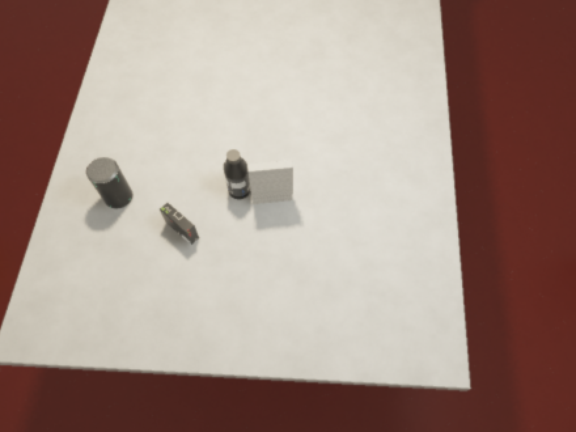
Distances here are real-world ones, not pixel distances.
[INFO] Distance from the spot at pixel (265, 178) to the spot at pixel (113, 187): 33cm
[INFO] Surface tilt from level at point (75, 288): 0°
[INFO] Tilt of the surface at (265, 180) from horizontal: 90°
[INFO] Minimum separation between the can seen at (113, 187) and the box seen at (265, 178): 27cm
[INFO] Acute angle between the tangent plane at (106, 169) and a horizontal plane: 1°
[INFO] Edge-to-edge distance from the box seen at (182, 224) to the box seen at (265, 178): 15cm
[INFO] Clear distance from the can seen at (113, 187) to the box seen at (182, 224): 10cm
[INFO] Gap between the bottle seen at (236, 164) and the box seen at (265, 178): 1cm
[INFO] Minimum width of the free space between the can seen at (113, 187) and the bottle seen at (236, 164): 22cm
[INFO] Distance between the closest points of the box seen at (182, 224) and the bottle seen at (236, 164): 12cm
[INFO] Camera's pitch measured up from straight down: 27°
